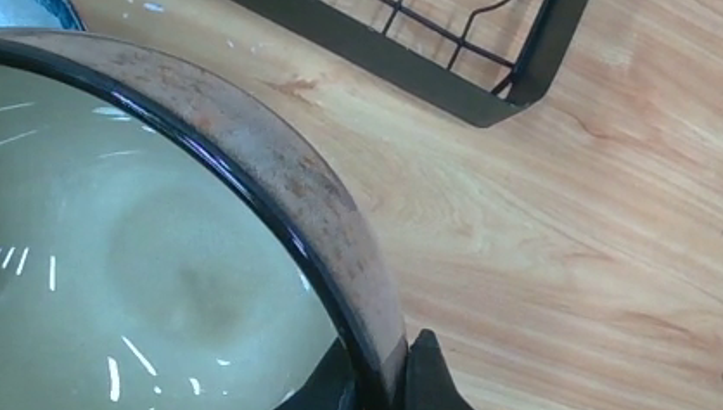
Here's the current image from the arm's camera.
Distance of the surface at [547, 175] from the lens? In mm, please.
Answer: 393
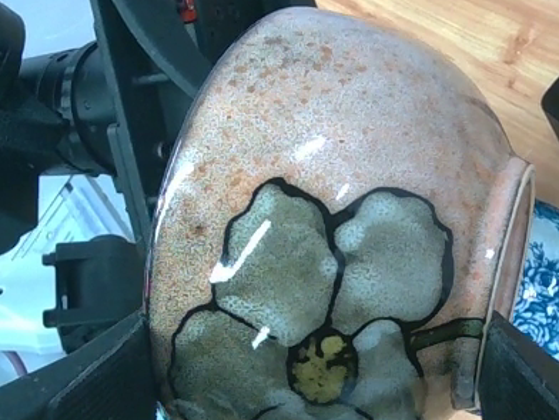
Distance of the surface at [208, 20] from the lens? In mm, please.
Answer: 235
